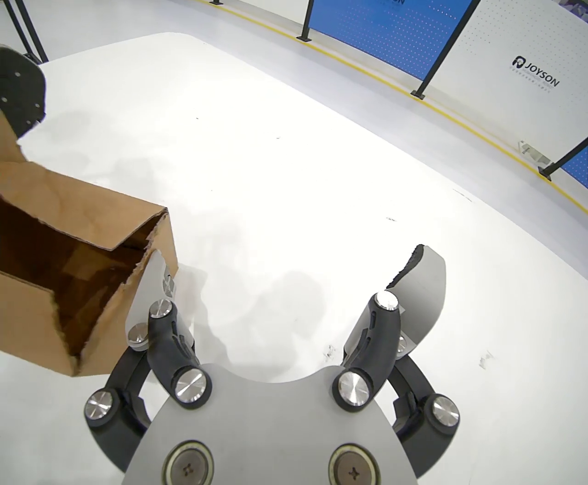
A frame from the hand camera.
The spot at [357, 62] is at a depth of 2161 millimeters.
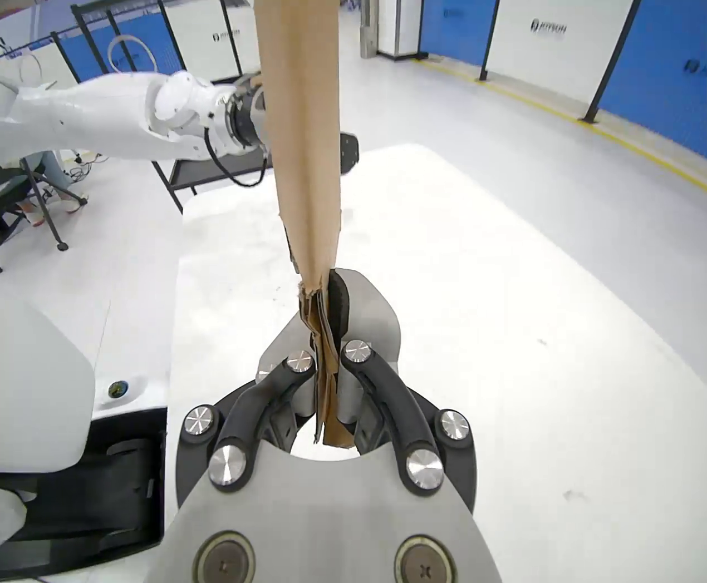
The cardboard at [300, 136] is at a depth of 66 millimeters.
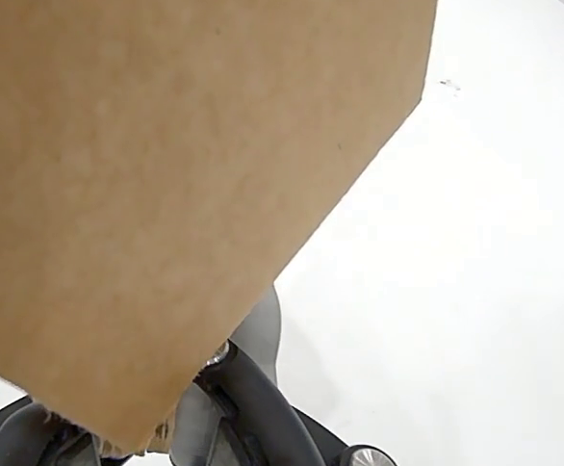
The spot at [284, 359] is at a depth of 236 millimeters.
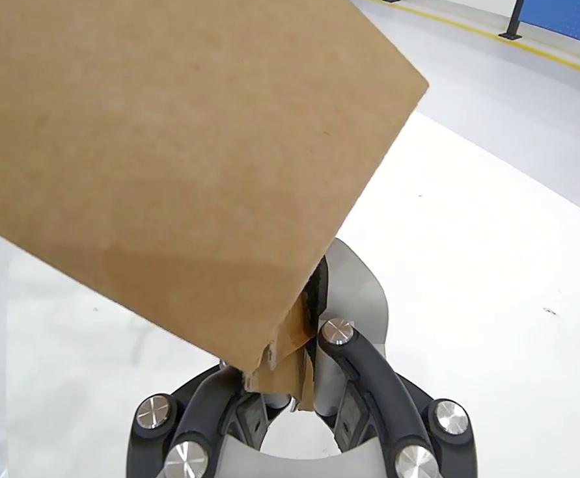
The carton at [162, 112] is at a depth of 59 millimeters.
